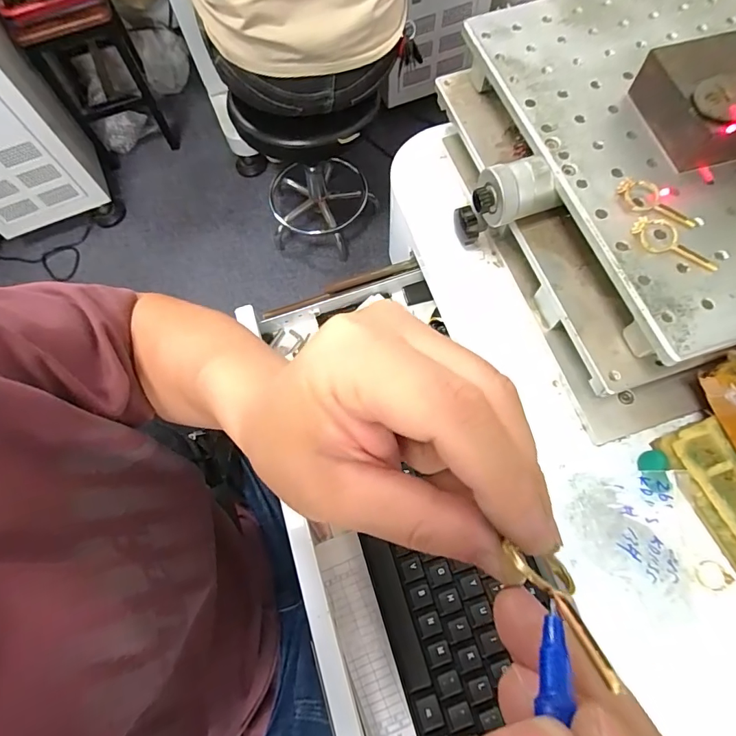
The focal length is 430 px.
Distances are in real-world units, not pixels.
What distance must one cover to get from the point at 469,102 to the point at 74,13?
1.208 meters

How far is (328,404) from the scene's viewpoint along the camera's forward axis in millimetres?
136

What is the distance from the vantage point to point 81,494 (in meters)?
0.258

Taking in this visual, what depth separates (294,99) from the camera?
2.724ft

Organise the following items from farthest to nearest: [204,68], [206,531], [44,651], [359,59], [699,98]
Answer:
[204,68] > [359,59] > [206,531] > [699,98] > [44,651]

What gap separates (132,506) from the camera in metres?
0.300

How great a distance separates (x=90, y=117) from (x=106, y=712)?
4.986ft

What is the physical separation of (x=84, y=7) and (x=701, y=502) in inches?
58.90

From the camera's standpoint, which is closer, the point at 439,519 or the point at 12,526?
the point at 439,519

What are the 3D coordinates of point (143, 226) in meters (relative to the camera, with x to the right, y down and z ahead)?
(-0.695, -0.438, 1.323)

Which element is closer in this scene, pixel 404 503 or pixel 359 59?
pixel 404 503

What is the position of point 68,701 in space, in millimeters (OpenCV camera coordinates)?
(-139, 155, 199)

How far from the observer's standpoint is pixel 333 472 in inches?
5.63

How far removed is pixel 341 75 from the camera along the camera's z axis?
80.2 centimetres

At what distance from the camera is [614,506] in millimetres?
287

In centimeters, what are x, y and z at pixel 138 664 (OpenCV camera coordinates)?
(-12.6, 16.2, 23.4)

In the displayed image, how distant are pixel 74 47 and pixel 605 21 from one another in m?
1.662

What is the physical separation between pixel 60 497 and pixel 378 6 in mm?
876

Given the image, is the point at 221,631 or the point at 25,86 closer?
the point at 221,631

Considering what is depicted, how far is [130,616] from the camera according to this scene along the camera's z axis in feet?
0.788

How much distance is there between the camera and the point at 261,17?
700 millimetres

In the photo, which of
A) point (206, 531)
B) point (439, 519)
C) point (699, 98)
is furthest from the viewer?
point (206, 531)
